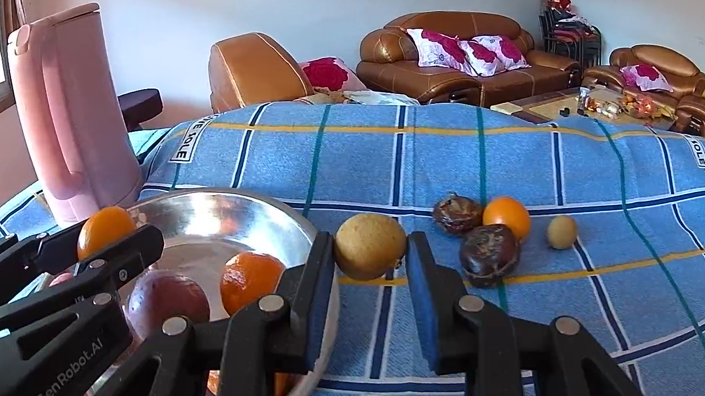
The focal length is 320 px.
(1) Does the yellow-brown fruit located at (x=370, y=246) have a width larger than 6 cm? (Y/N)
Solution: N
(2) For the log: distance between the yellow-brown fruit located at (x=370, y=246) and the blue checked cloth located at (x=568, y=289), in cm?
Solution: about 17.2 cm
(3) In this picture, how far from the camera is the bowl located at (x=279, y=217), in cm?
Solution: about 22.5 cm
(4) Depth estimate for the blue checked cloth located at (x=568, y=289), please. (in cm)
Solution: about 18.5 cm
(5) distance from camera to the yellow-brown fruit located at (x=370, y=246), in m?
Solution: about 0.110 m
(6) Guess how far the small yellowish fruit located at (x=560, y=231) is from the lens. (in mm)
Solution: about 218 mm
